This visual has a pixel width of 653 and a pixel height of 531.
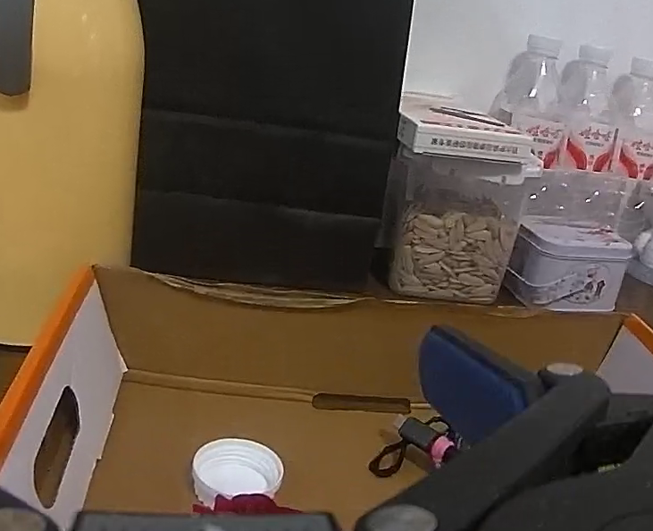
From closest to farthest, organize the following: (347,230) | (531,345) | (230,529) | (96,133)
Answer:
(230,529) < (96,133) < (531,345) < (347,230)

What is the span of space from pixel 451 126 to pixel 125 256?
9.77 inches

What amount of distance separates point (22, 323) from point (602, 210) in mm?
538

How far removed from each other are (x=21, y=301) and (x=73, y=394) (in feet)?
0.361

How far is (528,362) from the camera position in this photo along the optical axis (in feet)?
1.303

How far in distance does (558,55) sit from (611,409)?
22.44 inches

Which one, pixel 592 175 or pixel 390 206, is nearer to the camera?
pixel 390 206

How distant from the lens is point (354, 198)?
1.703 ft

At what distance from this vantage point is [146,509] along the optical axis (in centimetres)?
28.0

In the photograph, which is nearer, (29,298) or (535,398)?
(535,398)

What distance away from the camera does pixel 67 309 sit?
29.0 centimetres

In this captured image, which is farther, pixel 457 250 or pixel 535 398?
pixel 457 250

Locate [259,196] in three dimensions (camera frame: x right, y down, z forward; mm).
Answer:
(-52, -53, 511)

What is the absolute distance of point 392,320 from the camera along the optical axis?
1.227ft

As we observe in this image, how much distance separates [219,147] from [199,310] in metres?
0.179

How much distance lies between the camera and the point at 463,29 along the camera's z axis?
0.601 meters

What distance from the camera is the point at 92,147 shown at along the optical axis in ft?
1.156

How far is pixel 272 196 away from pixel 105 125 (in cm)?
17.9

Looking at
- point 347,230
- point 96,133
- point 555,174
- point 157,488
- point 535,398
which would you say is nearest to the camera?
point 535,398

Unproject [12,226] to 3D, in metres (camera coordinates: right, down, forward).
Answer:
(-0.173, -0.019, 0.342)

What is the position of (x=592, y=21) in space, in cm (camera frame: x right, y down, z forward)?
(28.3, -23.6, 61.7)

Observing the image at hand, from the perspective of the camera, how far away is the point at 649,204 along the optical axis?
659 mm

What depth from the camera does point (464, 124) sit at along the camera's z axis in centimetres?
48.3
